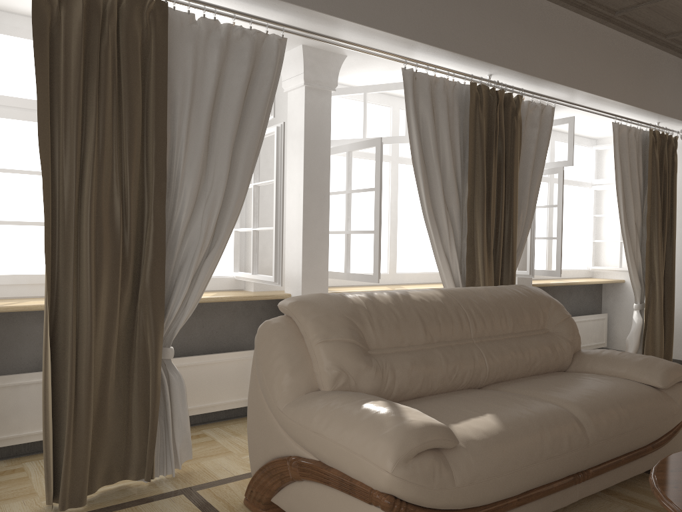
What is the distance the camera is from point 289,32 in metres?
3.10

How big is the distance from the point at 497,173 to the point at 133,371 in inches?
106

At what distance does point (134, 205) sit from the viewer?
8.57 feet

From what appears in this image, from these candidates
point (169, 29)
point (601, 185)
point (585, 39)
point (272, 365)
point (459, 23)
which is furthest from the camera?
point (601, 185)

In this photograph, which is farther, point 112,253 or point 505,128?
point 505,128

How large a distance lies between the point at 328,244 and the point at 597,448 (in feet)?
6.38

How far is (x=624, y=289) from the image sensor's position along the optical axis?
20.2ft

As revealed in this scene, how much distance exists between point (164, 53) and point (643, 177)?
175 inches

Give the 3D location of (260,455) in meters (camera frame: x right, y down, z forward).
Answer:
(-0.33, 0.83, 2.44)

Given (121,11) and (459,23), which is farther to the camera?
(459,23)

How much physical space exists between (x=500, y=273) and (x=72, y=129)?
9.36 feet

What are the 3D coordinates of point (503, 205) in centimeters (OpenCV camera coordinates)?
(112, -35, 408)

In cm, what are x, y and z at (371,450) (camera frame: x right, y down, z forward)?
(10, 61, 185)

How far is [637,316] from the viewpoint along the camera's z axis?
213 inches

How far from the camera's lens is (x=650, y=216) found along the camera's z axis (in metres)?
5.32

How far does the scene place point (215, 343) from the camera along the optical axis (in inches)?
145

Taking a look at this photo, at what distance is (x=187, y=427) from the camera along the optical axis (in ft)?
9.25

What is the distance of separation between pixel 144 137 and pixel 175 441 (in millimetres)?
1437

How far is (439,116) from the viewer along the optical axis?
3.82m

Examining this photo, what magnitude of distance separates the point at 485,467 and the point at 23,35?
10.1 ft

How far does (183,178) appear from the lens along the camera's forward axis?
280 cm

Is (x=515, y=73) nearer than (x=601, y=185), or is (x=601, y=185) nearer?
(x=515, y=73)

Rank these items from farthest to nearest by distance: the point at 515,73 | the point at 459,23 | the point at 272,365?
the point at 515,73 > the point at 459,23 > the point at 272,365
